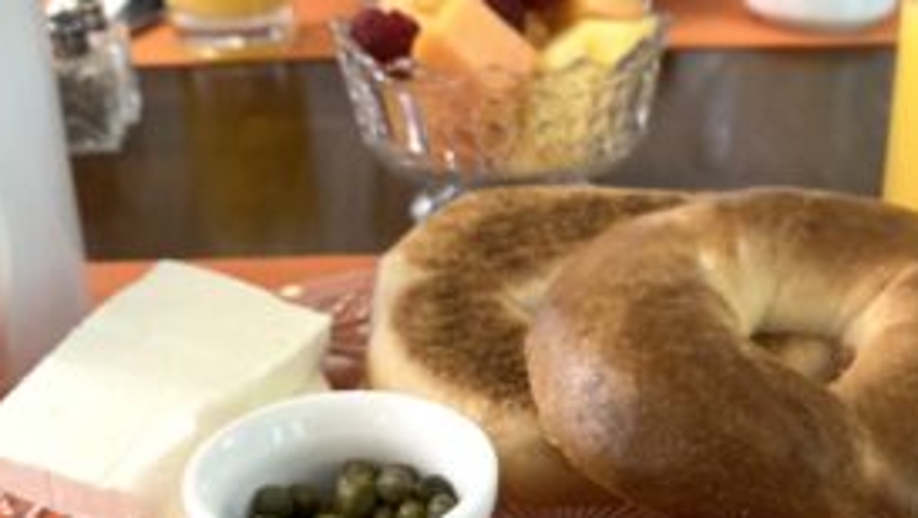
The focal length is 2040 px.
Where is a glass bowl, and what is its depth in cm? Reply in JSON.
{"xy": [499, 119], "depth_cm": 55.4}
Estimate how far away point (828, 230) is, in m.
0.455
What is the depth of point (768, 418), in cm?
40.0
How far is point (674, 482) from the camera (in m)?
0.403
